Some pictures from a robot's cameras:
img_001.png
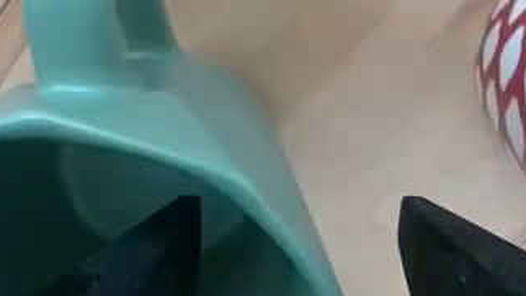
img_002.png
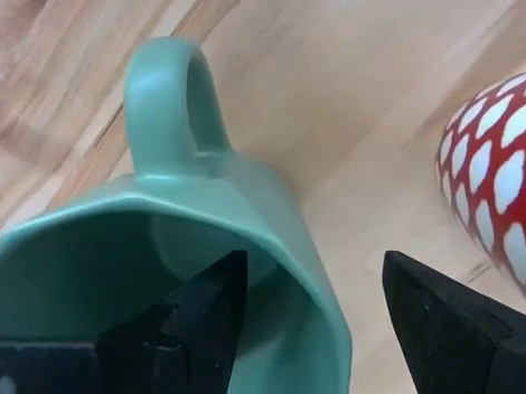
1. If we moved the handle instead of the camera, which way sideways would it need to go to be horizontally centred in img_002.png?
right
